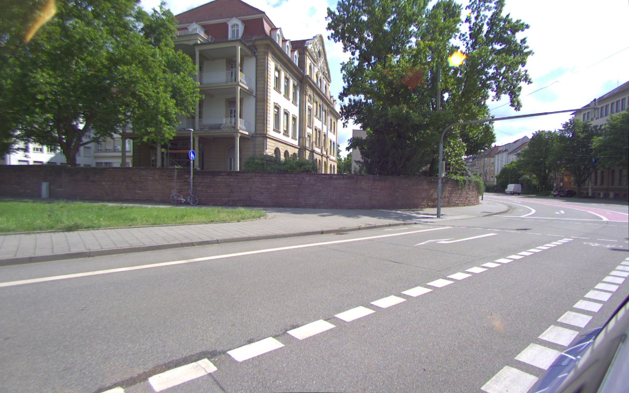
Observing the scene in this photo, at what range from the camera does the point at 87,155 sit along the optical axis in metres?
66.7

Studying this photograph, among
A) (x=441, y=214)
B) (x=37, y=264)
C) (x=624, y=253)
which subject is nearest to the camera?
(x=37, y=264)

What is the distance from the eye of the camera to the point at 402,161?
71.5ft

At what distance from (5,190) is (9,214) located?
60.1 feet

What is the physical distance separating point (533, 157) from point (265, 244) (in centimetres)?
8657

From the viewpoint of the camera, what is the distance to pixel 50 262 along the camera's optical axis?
21.8 feet

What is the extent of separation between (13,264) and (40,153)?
67.0m

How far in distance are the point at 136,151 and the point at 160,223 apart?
30.6 metres

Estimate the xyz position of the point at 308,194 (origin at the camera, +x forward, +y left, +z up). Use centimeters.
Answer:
(2133, 11, -10)

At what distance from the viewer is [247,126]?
3331cm

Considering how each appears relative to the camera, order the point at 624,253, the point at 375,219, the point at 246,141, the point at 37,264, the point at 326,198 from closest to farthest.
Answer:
the point at 37,264 → the point at 624,253 → the point at 375,219 → the point at 326,198 → the point at 246,141

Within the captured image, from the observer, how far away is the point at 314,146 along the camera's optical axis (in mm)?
48128

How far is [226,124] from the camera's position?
32418 mm

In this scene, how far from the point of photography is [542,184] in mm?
79556

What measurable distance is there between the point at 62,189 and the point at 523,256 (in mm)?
27728

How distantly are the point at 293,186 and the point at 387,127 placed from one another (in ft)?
29.6

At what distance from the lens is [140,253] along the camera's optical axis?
7568 millimetres

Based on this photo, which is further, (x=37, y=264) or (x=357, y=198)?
(x=357, y=198)

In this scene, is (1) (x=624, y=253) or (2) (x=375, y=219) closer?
(1) (x=624, y=253)

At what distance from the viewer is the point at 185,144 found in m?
35.3

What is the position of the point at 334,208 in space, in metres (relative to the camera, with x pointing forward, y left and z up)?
(21.14, -1.55, -1.00)

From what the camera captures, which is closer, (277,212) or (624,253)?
(624,253)

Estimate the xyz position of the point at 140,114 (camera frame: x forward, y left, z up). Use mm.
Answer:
(21695, 11365, 5058)
